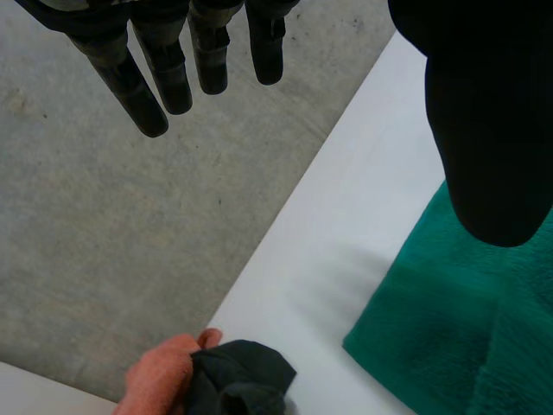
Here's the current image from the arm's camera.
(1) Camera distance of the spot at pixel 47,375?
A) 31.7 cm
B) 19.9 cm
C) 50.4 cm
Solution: C)
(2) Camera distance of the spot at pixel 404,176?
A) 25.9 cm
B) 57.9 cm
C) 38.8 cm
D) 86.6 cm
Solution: C)
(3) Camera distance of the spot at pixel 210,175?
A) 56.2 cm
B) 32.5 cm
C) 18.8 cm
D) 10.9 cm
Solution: A)
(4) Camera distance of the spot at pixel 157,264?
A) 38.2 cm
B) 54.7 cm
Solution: B)
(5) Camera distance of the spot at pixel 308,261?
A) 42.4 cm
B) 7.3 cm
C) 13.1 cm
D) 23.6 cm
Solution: A)
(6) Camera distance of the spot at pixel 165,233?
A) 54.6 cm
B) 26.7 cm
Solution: A)
